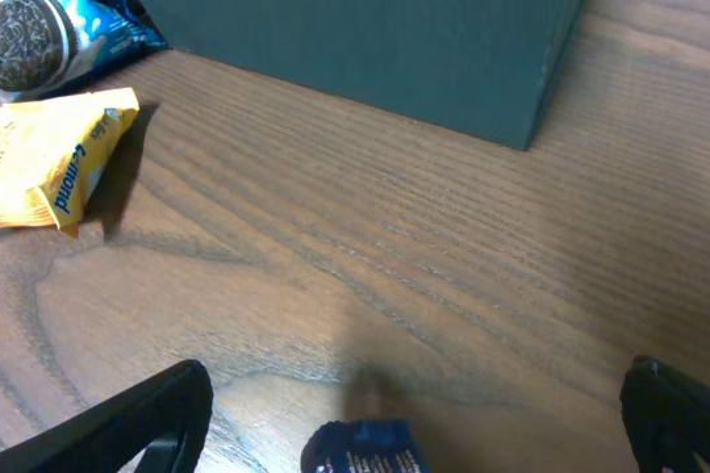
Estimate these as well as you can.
Operator: After exchanging the positions of the small blue packet seen at (x=366, y=446) and the small yellow packet seen at (x=58, y=133), would the camera see the small yellow packet seen at (x=58, y=133) as the more distant of the two?
A) yes B) no
Robot: B)
Operator: Hauling the Oreo packet seen at (x=65, y=38) over to the small blue packet seen at (x=366, y=446), which side of the Oreo packet seen at (x=65, y=38) is the leading side, left or right?
A) right B) left
Robot: A)
Operator: If a portrait-mode effect kept the foreground crisp and blurred the background, which of the Oreo packet seen at (x=65, y=38) or the small blue packet seen at (x=366, y=446) would end up blurrier?
A) the small blue packet B) the Oreo packet
Robot: B)
Operator: If this photo were flipped vertically, would the small yellow packet seen at (x=58, y=133) appear on the right or left side of the gripper?
A) left B) right
Robot: A)
Operator: Tearing strips off a print of this image starting at its top, which of the small blue packet seen at (x=366, y=446) or the Oreo packet seen at (x=65, y=38) is torn away first?
A) the small blue packet B) the Oreo packet
Robot: B)
Operator: Sorting the small yellow packet seen at (x=58, y=133) and the Oreo packet seen at (x=65, y=38) by pixel row counted from the top, smallest first, which ends up first in the list: the Oreo packet seen at (x=65, y=38) or the small yellow packet seen at (x=58, y=133)?
A) the Oreo packet B) the small yellow packet
Robot: A)
